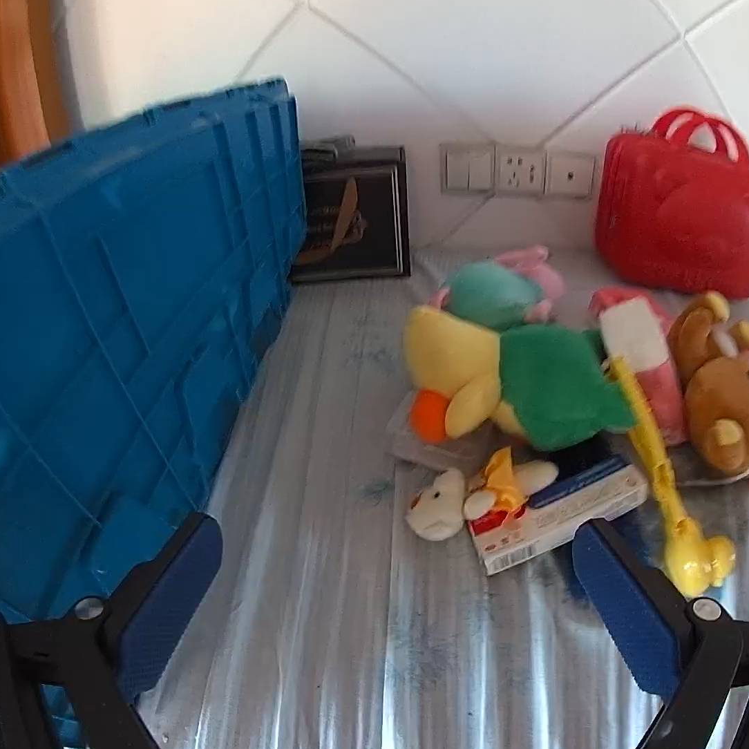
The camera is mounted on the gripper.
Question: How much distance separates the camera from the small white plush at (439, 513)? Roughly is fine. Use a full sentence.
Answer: From the viewpoint of this photo, the small white plush at (439, 513) is 30cm away.

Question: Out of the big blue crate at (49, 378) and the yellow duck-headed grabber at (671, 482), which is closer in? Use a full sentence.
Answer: Out of the big blue crate at (49, 378) and the yellow duck-headed grabber at (671, 482), closest to the camera is the big blue crate.

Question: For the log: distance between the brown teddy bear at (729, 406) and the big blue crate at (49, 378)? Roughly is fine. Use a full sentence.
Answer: The 3D distance between the brown teddy bear at (729, 406) and the big blue crate at (49, 378) comes to 44cm.

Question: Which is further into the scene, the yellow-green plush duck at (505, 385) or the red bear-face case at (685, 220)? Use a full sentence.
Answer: Between the red bear-face case at (685, 220) and the yellow-green plush duck at (505, 385), the one that lies farther from the camera is the red bear-face case.

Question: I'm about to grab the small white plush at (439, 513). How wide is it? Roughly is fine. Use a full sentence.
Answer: The true width of the small white plush at (439, 513) is 5cm.

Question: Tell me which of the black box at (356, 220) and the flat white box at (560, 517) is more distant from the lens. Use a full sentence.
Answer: Of the black box at (356, 220) and the flat white box at (560, 517), the more remote from the camera is the black box.

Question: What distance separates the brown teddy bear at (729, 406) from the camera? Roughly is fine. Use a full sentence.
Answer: Measured from the camera, the brown teddy bear at (729, 406) is 27cm away.

